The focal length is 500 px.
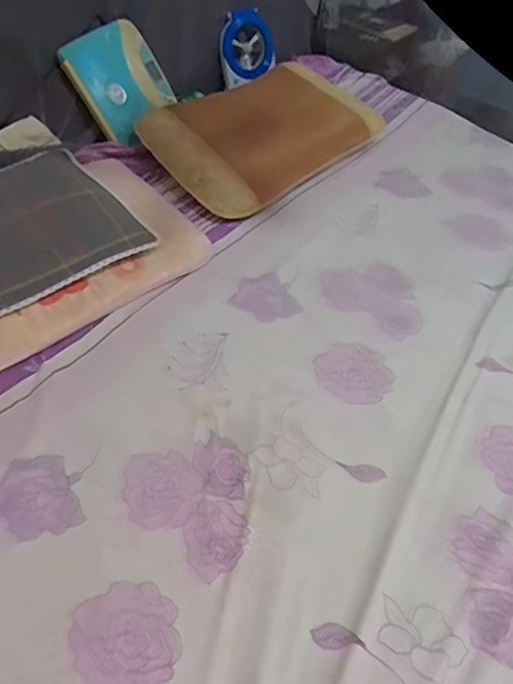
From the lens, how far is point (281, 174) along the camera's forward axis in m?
1.253

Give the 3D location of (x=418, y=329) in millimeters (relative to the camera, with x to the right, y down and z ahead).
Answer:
(331, -25, 1010)

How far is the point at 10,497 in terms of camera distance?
757 mm

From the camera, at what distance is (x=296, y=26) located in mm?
1682

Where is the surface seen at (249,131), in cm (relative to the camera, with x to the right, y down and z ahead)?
(-1.9, -52.3, 123.2)

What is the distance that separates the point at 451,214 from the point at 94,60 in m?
0.992

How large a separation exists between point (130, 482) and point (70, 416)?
0.164m

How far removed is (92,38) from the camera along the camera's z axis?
4.096 feet

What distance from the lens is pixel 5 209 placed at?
3.108ft

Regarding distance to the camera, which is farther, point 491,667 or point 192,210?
point 192,210

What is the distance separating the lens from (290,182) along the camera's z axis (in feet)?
4.145

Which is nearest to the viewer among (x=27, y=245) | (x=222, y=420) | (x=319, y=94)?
(x=222, y=420)

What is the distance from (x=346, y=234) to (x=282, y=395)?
478mm

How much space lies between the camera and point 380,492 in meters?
0.802

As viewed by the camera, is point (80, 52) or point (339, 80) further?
point (339, 80)

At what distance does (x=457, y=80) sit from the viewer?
2082mm

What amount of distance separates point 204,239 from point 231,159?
224mm

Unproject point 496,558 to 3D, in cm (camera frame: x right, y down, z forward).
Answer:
(35.3, 31.8, 73.0)

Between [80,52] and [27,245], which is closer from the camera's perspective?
[27,245]

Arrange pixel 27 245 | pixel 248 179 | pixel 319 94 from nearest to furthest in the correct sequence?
pixel 27 245 → pixel 248 179 → pixel 319 94

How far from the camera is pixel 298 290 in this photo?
107.8cm

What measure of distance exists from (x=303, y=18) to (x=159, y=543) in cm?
172.2

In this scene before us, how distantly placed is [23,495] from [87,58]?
1.067 metres
